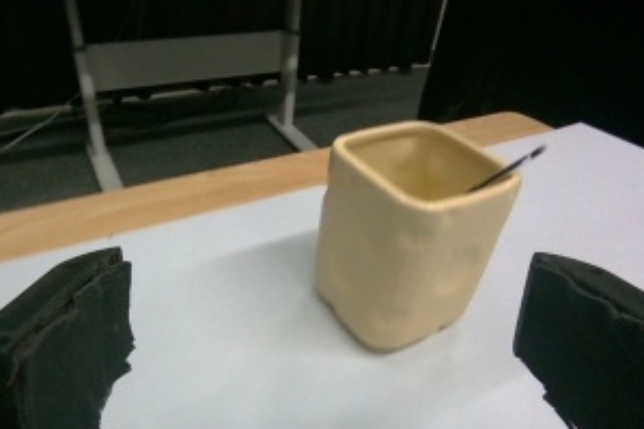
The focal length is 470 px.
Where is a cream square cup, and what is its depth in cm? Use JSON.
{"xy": [408, 231], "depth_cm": 22.6}
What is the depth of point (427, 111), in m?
1.72
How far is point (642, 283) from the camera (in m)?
0.36
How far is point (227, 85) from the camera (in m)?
2.23
